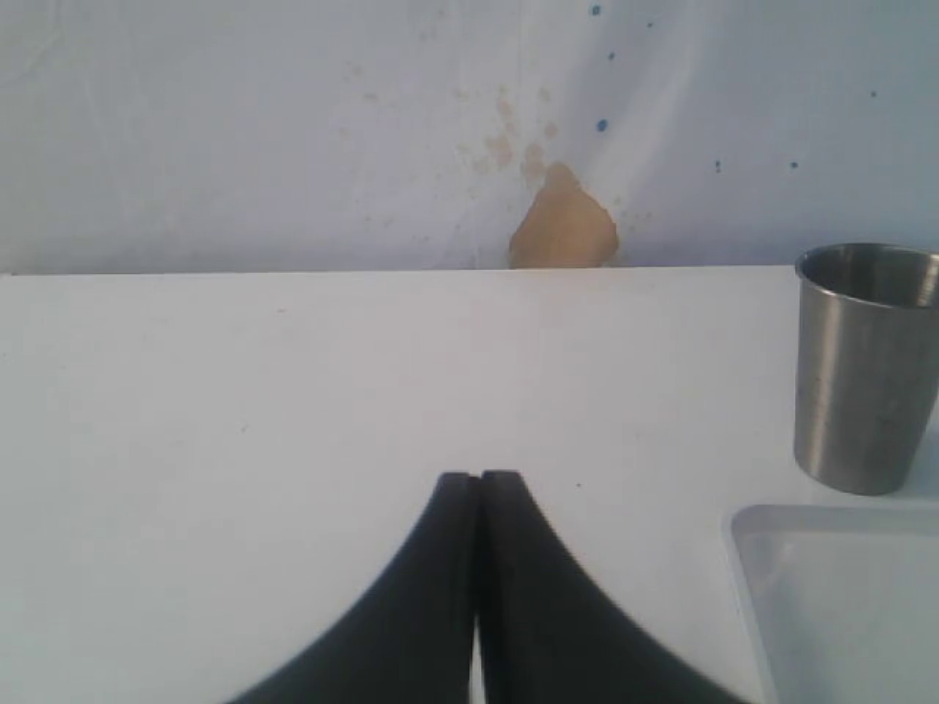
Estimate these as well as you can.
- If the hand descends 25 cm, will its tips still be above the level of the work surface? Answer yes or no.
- no
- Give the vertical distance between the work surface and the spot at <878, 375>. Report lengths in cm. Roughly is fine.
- 8 cm
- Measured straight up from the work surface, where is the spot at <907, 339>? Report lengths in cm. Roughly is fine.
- 11 cm
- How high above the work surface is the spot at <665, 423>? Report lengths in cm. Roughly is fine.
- 0 cm
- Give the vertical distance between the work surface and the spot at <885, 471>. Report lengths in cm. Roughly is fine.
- 2 cm
